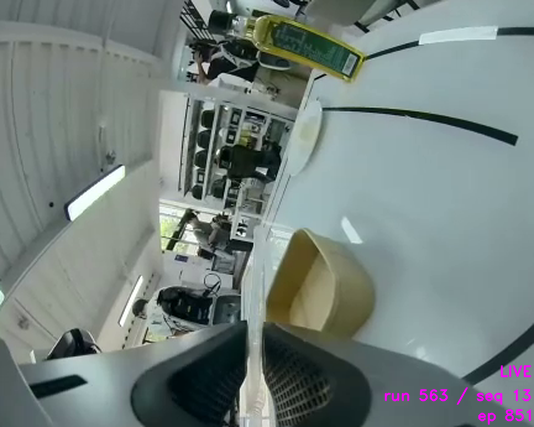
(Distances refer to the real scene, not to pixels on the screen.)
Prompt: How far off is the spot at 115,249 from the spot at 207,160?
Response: 2.59 meters

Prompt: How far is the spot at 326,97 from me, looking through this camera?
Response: 0.30 meters

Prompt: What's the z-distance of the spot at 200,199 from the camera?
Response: 3.90 meters

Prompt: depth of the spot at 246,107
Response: 3.15 meters

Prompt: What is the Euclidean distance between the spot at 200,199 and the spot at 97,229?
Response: 2.11 meters

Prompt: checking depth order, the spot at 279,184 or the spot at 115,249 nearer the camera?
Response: the spot at 279,184

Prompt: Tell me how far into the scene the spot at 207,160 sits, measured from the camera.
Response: 3.45 meters

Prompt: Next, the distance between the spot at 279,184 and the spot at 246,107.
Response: 3.25 meters

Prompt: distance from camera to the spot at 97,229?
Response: 2.38 meters

